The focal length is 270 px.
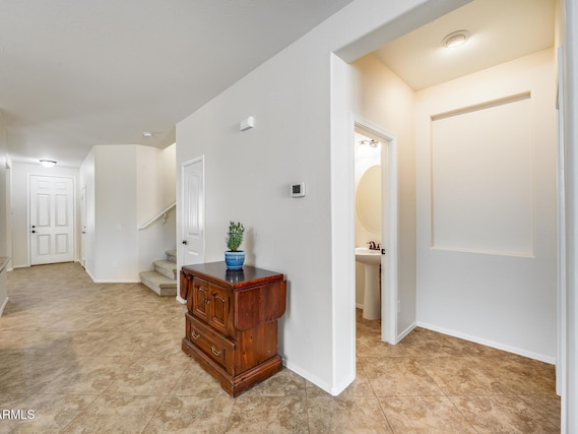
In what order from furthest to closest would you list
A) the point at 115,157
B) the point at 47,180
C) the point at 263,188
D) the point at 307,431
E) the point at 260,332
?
the point at 47,180 → the point at 115,157 → the point at 263,188 → the point at 260,332 → the point at 307,431

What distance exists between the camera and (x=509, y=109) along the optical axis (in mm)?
2485

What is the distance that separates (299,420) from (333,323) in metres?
0.59

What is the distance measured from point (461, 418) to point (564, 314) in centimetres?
82

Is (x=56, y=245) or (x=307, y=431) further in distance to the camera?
(x=56, y=245)

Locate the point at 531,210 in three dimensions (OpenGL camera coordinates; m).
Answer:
(2.10, 0.05, -2.37)

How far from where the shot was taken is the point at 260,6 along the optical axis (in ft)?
5.70

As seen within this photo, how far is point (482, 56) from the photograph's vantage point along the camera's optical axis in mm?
2319

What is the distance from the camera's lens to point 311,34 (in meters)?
1.98

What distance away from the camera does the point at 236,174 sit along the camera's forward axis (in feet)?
8.93

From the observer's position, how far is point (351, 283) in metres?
2.02

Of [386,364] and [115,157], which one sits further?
[115,157]

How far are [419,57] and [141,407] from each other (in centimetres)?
335

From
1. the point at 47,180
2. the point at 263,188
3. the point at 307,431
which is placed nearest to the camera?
the point at 307,431

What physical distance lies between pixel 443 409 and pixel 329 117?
200 cm

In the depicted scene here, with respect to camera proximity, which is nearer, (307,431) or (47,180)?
(307,431)

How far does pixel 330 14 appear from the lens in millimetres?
1831

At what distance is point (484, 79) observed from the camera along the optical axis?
8.35 ft

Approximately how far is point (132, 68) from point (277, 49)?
135 centimetres

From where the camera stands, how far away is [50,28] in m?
1.93

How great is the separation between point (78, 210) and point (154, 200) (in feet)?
11.5

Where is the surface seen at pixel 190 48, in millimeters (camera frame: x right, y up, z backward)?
(-789, 1349, -2174)

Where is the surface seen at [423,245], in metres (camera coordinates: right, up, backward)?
(1.45, -0.31, -2.95)
